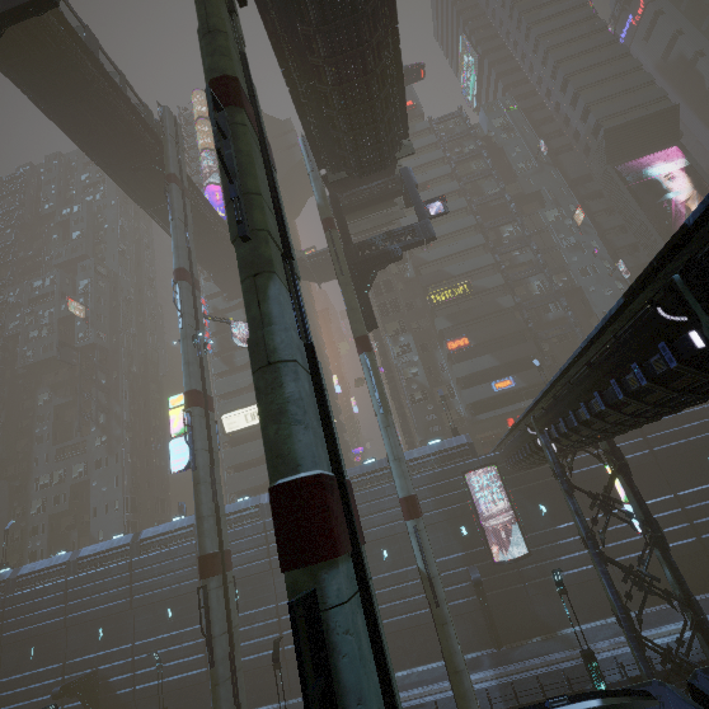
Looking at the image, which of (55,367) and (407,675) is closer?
(407,675)

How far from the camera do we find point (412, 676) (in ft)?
88.5

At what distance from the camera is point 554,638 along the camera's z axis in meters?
26.3

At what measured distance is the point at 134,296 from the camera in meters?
70.7

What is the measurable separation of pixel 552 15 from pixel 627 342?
72.3 metres

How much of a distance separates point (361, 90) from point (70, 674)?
46150 mm

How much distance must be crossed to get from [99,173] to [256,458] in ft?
207

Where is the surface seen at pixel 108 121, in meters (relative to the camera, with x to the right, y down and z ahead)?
(-18.47, -17.60, 30.56)

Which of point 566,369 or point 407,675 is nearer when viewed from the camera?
point 566,369

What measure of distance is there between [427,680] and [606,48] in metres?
73.8

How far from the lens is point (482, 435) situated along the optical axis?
44262 mm

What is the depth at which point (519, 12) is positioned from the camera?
58803 mm

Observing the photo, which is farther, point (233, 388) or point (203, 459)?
point (233, 388)

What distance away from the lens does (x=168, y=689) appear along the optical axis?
31.0 m

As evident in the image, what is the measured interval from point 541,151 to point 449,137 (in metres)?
12.8

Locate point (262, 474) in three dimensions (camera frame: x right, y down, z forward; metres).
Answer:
(-10.45, 13.61, 46.93)

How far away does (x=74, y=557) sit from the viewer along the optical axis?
1451 inches

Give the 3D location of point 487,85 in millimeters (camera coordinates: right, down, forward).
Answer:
(22943, -46414, 68541)

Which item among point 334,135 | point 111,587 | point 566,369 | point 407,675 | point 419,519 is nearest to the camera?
point 566,369

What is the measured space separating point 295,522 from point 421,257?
1872 inches

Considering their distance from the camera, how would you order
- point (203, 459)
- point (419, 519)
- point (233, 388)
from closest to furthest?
point (419, 519) < point (203, 459) < point (233, 388)

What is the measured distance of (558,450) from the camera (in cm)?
1989

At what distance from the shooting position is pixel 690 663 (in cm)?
1526
